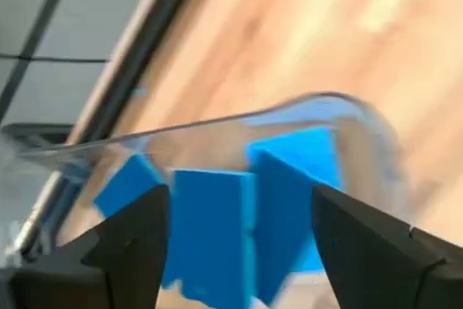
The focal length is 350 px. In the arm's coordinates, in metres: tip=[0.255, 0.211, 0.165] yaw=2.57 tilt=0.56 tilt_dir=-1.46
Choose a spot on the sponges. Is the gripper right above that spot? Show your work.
Sponges: pixel (295, 177)
Going straight down, the gripper lands at: (302, 183)
Error right in the picture ≈ -0.004 m
Error up in the picture ≈ 0.003 m
Picture right, in the arm's axes = (cos(yaw), sin(yaw)) = (cos(2.57), sin(2.57)) = (-0.841, 0.541)
Picture up, in the arm's axes = (-sin(yaw), cos(yaw)) = (-0.541, -0.841)
Move = error right × picture right + error up × picture up = -0.004 × (-0.841, 0.541) + 0.003 × (-0.541, -0.841) = (0.002, -0.005) m
Target = tip + move = (0.255, 0.211) + (0.002, -0.005) = (0.257, 0.206) m
Distance to move = √(0.002² + (-0.005)²) = 0.005 m
Lined up (within 0.02 m)? 0.005 < 0.02, so yes
